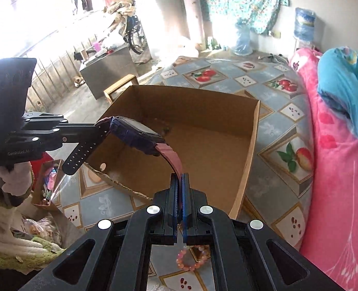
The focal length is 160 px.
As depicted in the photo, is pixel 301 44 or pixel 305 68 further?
pixel 301 44

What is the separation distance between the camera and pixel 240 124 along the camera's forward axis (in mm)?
287

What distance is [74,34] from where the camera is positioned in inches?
53.12

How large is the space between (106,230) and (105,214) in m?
0.237

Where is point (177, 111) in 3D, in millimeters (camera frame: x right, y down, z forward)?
(-4, -74, 344)

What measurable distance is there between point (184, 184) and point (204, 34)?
2.113 meters

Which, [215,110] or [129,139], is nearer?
[129,139]

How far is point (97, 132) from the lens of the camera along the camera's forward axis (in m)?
0.148

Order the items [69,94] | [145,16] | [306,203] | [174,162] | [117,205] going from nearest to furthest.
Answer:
[174,162] → [306,203] → [117,205] → [145,16] → [69,94]

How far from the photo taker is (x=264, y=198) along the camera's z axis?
208 mm

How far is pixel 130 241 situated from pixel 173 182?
0.188 feet

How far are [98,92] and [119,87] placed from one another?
14.62 inches

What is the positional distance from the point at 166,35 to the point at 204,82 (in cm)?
140.0

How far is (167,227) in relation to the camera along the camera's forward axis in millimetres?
71

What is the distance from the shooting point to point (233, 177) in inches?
10.12

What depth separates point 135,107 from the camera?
368mm

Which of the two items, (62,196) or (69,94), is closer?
(62,196)

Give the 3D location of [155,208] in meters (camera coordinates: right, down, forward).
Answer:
(-0.013, 0.034, 0.079)

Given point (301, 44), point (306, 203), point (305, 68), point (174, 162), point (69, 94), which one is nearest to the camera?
point (174, 162)

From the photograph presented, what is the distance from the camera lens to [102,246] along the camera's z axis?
0.050 metres

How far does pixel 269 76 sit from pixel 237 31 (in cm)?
140.0

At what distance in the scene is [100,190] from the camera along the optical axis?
288 millimetres

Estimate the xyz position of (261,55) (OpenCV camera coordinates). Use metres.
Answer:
(0.973, -1.057, 1.457)
